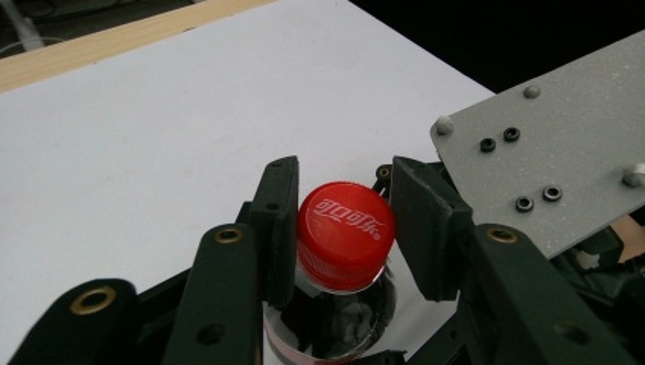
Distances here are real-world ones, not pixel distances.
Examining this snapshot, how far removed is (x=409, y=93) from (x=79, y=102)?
0.398 m

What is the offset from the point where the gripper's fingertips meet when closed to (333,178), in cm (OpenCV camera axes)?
(0.2, -0.6, 23.8)

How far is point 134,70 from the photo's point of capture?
16.00 inches

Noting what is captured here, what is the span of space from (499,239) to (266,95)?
14.73 inches

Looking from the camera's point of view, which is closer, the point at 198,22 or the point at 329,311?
the point at 329,311

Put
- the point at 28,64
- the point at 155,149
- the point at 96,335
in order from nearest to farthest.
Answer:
the point at 96,335 < the point at 155,149 < the point at 28,64

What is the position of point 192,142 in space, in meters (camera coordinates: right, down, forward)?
(-0.141, -0.044, 0.355)

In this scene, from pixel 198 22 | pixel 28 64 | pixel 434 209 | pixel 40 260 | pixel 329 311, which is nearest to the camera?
pixel 434 209

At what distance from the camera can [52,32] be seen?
1.292m

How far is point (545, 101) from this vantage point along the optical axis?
3.83 inches

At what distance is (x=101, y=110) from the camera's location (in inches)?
14.38

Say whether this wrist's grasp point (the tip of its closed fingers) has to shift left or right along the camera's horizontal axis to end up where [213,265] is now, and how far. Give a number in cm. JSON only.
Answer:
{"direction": "left", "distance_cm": 3.1}

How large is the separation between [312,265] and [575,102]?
92 mm

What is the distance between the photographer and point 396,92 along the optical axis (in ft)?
1.446

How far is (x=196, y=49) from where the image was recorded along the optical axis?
443 millimetres

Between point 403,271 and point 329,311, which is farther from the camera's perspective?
point 403,271

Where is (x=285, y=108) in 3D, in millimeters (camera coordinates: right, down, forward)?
(-45, -89, 399)

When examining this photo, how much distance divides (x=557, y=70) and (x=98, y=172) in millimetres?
366

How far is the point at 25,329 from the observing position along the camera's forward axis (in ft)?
0.791

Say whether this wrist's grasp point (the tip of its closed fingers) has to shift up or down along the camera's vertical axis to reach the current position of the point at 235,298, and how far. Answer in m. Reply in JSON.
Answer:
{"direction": "down", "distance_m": 0.018}

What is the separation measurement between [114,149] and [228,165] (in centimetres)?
11.8

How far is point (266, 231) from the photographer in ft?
0.263

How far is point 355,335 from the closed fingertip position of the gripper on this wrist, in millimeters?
68

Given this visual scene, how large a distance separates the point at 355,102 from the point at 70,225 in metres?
0.326

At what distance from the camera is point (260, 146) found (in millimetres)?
363

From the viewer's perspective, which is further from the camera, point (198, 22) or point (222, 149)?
point (198, 22)

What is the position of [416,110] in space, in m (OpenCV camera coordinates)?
(0.120, -0.093, 0.425)
